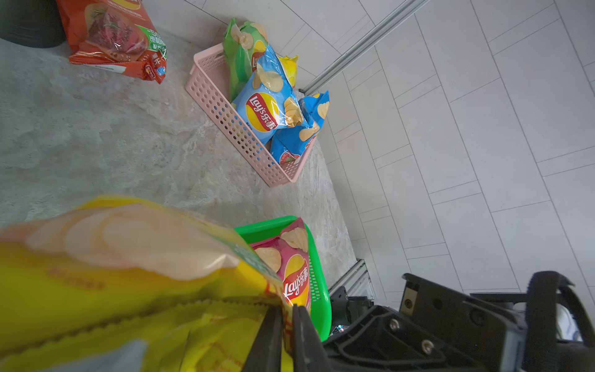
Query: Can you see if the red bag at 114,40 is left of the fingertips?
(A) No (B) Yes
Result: (B)
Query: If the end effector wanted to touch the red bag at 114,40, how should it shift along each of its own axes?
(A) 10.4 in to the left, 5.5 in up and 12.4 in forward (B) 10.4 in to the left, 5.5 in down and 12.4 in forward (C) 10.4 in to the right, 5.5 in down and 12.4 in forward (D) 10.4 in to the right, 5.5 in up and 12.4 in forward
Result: (A)
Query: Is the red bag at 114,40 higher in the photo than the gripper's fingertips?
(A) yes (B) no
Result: (A)
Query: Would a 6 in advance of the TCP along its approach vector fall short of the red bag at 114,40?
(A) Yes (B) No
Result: (A)
